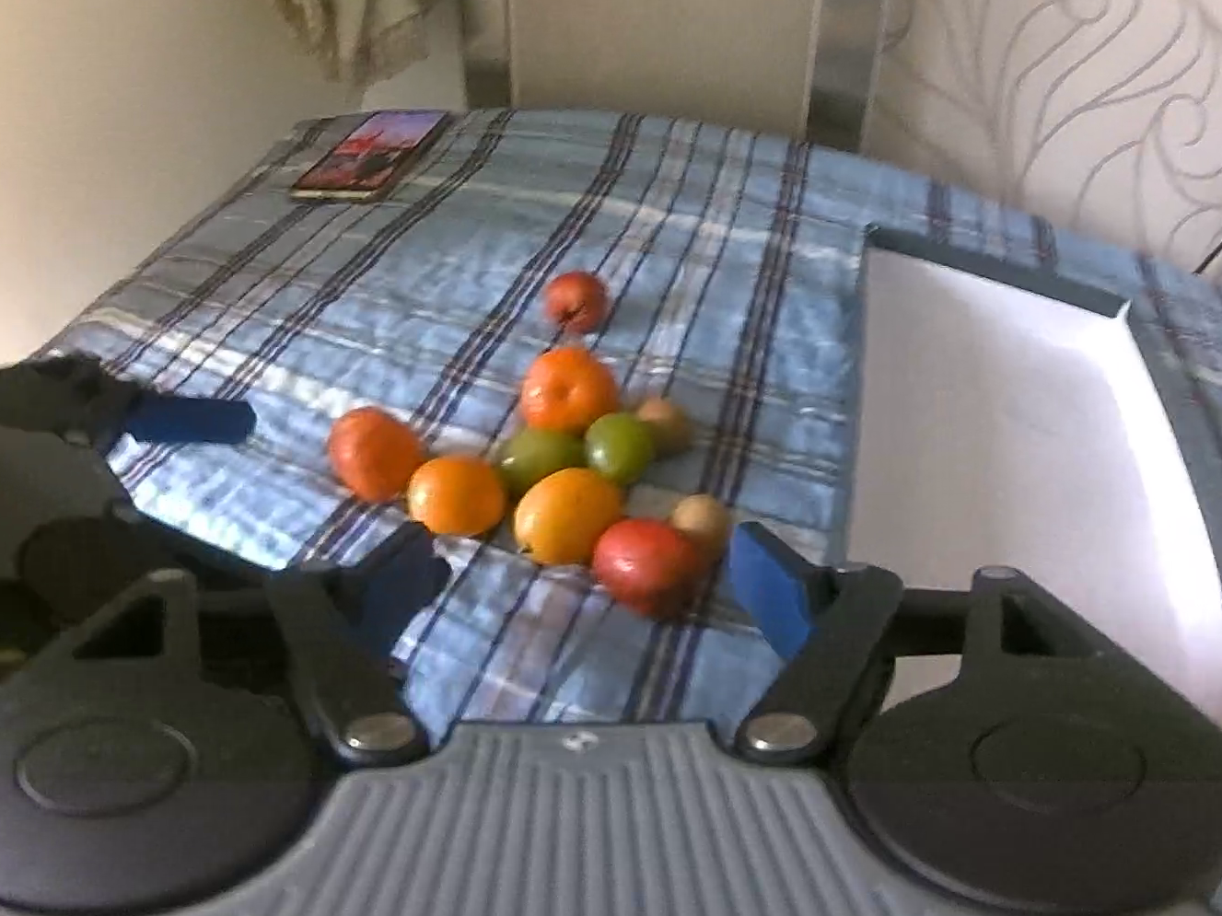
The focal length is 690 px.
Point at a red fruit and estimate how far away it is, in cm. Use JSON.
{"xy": [651, 568], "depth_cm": 20.2}
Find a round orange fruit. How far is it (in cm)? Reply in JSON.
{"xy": [457, 493], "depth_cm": 23.3}
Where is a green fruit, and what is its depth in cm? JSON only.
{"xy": [620, 444], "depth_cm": 25.0}
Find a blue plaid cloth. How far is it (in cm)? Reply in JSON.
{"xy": [722, 240], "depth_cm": 41.0}
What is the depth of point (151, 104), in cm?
46.3
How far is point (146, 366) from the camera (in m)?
0.32
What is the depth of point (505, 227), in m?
0.42
